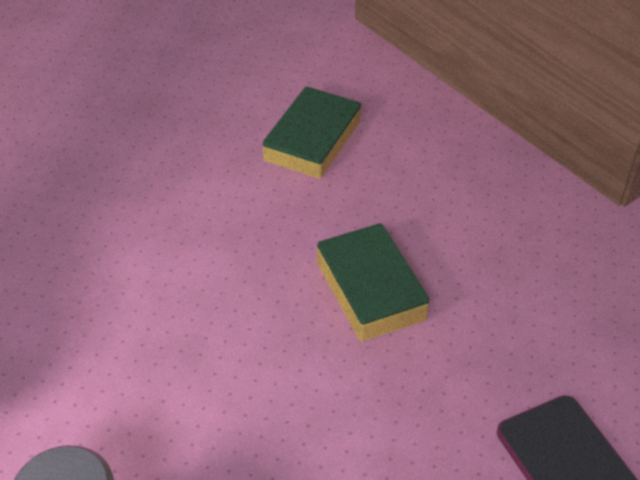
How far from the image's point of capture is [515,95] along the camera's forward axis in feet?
3.390

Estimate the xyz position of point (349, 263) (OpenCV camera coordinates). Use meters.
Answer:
(0.026, 0.021, 0.893)

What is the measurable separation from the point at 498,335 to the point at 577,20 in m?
0.296

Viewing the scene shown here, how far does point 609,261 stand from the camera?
937mm

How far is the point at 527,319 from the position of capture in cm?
89.0

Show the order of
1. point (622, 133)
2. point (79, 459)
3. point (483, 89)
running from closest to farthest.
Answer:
point (79, 459), point (622, 133), point (483, 89)

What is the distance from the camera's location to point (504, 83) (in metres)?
1.038

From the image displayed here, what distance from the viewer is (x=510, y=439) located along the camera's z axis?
0.796 m

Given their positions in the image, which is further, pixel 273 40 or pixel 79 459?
pixel 273 40

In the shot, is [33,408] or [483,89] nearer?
[33,408]

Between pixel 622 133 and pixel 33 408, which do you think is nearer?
pixel 33 408

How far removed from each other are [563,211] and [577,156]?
6.1 centimetres

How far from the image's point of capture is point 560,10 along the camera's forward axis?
36.53 inches

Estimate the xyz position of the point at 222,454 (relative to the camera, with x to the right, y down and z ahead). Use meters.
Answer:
(-0.077, 0.169, 0.796)

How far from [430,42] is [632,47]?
276 mm

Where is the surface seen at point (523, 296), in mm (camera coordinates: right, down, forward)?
(183, 51, 908)

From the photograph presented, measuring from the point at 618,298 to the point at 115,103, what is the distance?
561 millimetres

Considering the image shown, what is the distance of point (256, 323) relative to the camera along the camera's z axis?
88.6 centimetres

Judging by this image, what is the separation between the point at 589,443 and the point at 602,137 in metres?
0.312

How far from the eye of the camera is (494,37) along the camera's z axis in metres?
1.018

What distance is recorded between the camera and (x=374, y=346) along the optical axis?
869 mm

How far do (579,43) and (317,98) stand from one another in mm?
276

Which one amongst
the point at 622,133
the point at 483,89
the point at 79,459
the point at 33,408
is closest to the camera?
the point at 79,459
